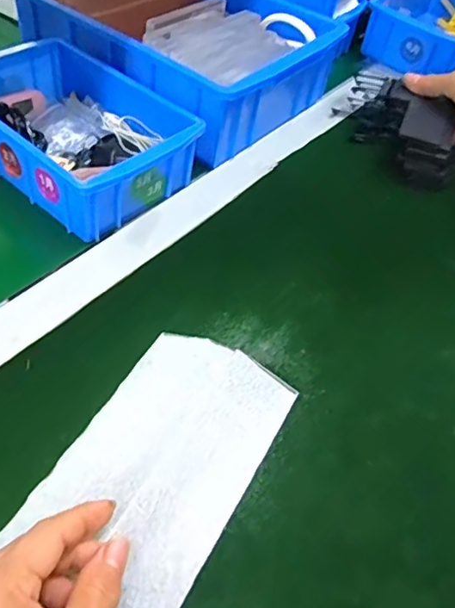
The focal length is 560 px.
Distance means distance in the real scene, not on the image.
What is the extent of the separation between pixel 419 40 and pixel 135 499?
619 mm

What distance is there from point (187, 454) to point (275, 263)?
0.612 feet

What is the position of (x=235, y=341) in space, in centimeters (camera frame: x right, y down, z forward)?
(0.5, 2.6, 39.3)

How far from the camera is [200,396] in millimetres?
357

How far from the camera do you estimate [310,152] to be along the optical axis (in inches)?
21.94

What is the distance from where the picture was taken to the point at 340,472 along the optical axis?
34.0cm

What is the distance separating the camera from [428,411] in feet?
1.22

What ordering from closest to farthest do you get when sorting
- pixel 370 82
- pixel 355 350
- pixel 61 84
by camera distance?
pixel 355 350
pixel 61 84
pixel 370 82

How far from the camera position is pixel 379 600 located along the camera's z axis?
0.29 m

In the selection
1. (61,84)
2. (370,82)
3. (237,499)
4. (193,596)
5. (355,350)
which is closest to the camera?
(193,596)

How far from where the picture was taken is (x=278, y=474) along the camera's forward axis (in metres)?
0.33

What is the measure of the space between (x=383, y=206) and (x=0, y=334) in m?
0.35

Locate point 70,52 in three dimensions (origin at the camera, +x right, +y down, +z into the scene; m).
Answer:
(-0.147, -0.237, 0.518)

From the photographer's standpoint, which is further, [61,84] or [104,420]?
[61,84]

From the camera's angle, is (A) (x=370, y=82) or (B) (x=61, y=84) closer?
(B) (x=61, y=84)

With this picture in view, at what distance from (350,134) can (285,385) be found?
0.33 meters

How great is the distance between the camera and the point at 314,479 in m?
0.33

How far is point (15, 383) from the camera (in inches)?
13.41

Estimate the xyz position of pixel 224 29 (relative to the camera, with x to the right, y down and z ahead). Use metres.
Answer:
(-0.003, -0.264, 0.536)

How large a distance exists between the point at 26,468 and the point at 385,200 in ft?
1.28

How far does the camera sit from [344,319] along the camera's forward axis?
42.1 cm

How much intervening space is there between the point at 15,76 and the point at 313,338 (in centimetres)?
36.0

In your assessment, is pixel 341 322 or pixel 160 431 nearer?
pixel 160 431
